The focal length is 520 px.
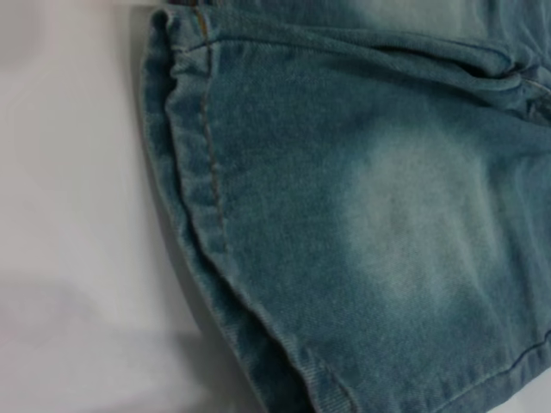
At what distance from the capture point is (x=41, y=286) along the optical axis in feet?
0.485

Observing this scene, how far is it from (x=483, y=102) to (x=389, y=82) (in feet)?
0.284

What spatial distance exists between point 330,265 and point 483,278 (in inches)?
5.59

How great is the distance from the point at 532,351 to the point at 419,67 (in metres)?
0.231

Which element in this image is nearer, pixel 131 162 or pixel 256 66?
pixel 131 162

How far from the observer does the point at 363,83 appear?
0.258 m

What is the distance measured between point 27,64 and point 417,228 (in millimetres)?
203

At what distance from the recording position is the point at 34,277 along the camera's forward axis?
147 mm

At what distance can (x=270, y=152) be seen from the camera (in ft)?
0.693

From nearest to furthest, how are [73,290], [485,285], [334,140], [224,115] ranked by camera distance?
[73,290], [224,115], [334,140], [485,285]

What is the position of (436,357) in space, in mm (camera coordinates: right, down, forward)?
(88, 78, 278)

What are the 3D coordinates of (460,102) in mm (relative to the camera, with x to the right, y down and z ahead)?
(114, -63, 317)

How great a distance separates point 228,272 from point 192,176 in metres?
0.037

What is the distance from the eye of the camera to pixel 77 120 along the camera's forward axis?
0.161m

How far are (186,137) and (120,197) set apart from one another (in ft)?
0.108

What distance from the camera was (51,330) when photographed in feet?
0.486

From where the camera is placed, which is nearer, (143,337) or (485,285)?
(143,337)

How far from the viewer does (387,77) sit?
0.268 meters

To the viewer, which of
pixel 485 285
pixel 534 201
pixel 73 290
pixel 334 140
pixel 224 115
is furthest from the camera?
pixel 534 201

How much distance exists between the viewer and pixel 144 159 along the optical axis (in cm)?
17.5

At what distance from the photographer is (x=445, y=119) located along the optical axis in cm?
31.1

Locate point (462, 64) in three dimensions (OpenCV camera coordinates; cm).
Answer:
(9.1, -6.8, 25.1)

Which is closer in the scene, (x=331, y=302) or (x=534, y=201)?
(x=331, y=302)
